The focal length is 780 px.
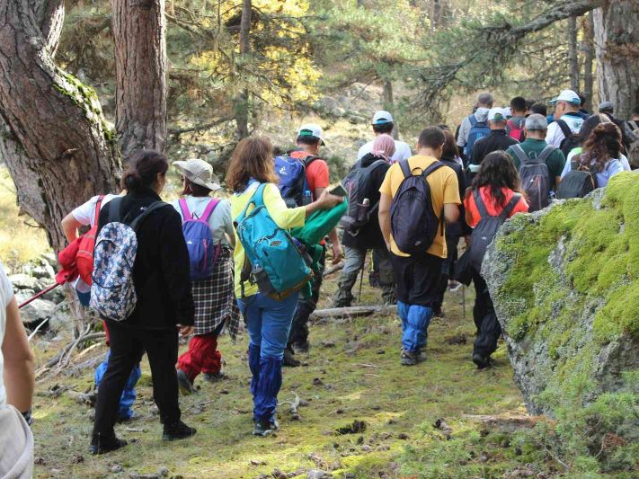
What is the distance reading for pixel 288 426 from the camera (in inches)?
229

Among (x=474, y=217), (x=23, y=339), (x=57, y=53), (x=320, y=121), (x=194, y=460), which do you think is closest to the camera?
(x=23, y=339)

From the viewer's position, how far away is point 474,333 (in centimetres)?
835

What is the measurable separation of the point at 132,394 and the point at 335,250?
2310mm

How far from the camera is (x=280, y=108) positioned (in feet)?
53.9

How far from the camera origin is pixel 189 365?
269 inches

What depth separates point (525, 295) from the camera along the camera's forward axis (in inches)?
205

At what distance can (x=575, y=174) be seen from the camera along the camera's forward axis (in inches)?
276

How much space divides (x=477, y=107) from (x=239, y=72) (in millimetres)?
5010

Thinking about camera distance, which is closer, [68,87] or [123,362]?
[123,362]

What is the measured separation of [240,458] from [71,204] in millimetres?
4342

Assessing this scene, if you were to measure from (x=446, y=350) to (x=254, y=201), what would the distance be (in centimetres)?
331

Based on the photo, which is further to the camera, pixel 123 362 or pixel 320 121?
pixel 320 121

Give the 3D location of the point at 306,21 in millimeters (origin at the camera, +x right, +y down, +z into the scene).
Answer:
(-291, -5070, 18224)

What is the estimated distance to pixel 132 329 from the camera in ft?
17.5

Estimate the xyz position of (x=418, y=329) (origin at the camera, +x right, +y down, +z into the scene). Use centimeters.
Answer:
(92, 83, 728)

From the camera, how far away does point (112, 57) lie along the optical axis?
13.1 m

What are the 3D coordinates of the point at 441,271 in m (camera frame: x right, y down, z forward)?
(1.13, 0.30, 7.24)

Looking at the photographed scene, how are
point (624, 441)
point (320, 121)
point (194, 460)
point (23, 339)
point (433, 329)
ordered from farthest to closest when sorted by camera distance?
point (320, 121)
point (433, 329)
point (194, 460)
point (624, 441)
point (23, 339)

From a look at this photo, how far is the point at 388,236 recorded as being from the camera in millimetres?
7433

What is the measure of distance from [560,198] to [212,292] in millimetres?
3248

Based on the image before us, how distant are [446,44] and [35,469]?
10.5 m
